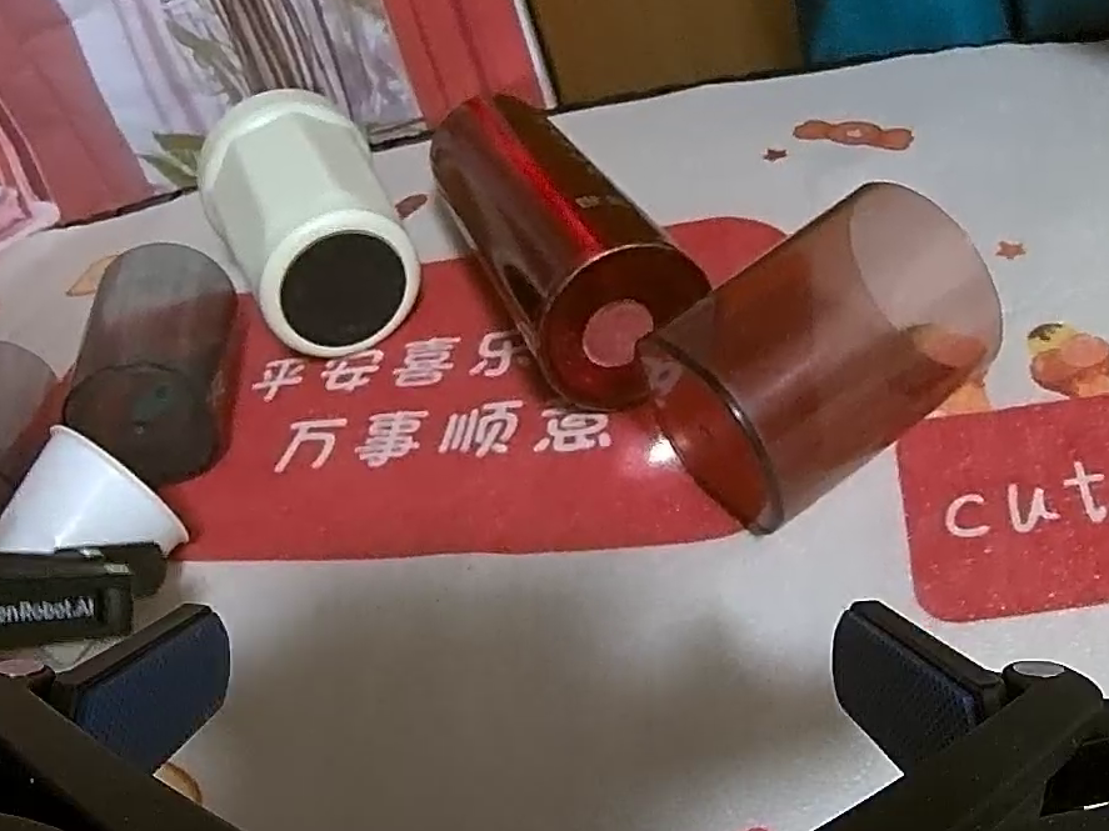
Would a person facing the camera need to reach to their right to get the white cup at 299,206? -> Yes.
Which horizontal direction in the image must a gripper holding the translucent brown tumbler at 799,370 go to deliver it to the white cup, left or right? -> Left.
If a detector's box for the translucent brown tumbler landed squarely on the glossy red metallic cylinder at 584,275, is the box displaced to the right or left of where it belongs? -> Left.
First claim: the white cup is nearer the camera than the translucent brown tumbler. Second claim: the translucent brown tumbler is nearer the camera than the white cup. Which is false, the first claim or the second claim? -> The first claim.
